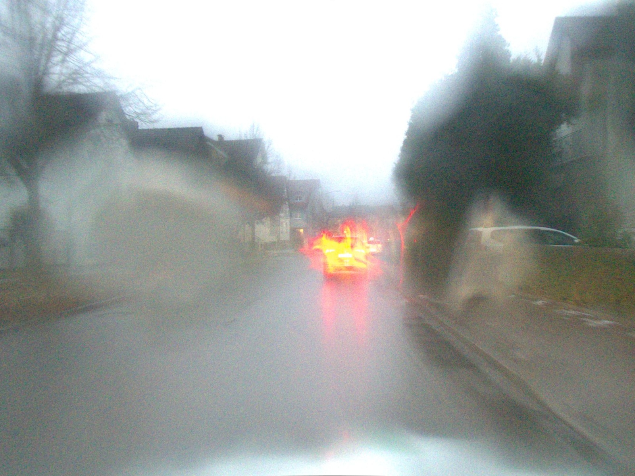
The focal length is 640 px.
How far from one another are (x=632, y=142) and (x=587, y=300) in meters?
7.93

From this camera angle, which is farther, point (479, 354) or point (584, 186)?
point (584, 186)

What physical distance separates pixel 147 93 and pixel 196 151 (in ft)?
61.3

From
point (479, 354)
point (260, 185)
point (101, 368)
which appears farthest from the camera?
point (260, 185)

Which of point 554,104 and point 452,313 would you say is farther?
point 554,104

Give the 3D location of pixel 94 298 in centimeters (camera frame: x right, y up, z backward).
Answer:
(-550, -141, -1594)

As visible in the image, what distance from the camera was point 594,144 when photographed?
84.9 feet

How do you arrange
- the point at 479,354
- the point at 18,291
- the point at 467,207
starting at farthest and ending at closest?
1. the point at 467,207
2. the point at 18,291
3. the point at 479,354

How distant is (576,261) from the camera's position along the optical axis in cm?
1155

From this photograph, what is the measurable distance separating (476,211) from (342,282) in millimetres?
5716

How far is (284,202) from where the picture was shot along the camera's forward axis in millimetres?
52733

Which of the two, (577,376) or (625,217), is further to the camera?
(625,217)

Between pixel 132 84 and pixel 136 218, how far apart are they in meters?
24.1

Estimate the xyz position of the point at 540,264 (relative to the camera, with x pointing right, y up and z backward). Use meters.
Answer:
(4.79, -0.55, -13.69)

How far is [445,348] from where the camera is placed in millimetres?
8698

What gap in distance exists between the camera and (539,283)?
542 inches

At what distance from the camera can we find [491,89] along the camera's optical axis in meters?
21.1

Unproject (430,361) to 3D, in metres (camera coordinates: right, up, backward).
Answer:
(1.38, -1.44, -7.79)

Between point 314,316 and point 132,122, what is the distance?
11.6 meters

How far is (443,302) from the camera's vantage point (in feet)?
46.8

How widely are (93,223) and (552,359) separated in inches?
1387

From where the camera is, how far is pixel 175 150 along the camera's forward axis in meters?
37.0

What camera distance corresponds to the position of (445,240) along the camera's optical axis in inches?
1094
